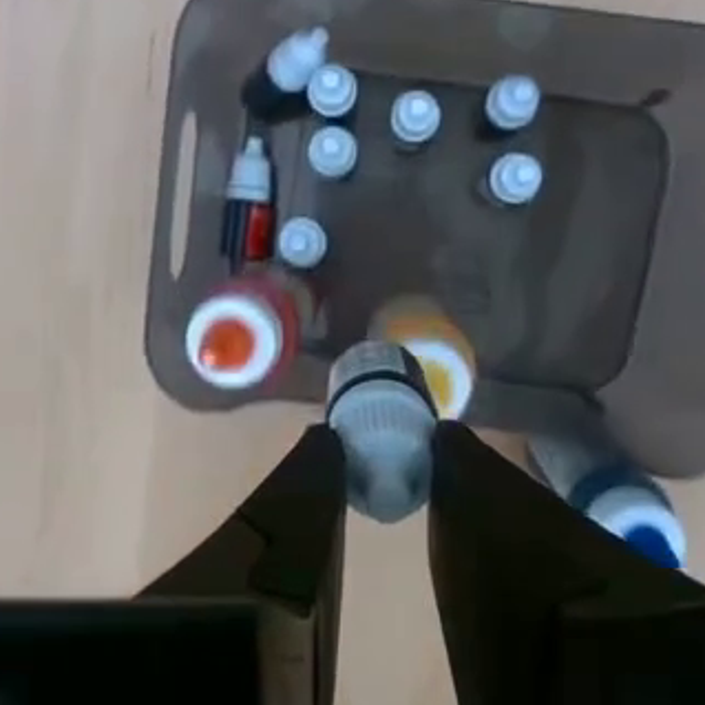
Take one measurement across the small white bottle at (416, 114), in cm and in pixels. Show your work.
Physical size ≈ 1.9 cm
Endpoints: (416, 91), (416, 146)
Apparent size = 146 - 91 = 55 px
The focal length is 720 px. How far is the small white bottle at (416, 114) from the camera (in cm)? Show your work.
Distance = focal length · physical size / apparent size = 720 · 1.9 / 55 = 24.9 cm
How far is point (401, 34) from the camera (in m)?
0.292
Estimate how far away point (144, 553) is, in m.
0.333
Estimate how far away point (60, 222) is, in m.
0.311
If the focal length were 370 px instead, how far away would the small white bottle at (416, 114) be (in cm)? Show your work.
Distance = focal length · physical size / apparent size = 370 · 1.9 / 55 = 12.8 cm
